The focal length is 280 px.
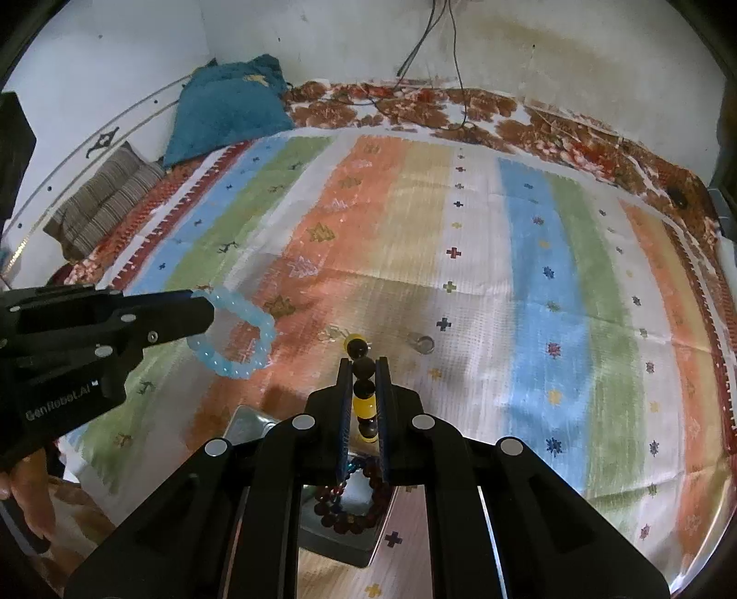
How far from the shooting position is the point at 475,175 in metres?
0.479

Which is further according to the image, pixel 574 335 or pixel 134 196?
pixel 134 196

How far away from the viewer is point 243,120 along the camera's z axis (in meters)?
0.610

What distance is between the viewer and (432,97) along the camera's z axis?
68.3cm

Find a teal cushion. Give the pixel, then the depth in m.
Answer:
(226, 108), 0.587 m

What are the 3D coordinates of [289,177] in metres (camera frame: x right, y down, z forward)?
(-0.154, -0.245, 0.506)

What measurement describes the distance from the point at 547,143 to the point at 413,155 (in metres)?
0.414

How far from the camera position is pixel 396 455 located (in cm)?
7.0

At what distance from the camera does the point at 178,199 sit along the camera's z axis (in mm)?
520

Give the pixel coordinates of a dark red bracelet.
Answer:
[353, 509]

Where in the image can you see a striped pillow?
[104,198]

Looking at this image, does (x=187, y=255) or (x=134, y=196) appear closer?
(x=187, y=255)

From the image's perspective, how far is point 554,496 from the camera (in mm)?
45

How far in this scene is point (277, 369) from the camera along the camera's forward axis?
0.286 meters

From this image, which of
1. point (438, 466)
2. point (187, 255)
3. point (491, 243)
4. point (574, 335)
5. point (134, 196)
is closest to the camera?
point (438, 466)

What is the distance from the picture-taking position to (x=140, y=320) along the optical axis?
86 mm

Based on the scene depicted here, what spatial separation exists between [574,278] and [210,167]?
0.805 metres

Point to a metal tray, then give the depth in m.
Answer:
(251, 422), 0.215 m

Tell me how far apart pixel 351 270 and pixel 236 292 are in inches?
6.18

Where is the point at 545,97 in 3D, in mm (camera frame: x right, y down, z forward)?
(568, -651, 594)

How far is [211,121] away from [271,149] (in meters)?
0.241
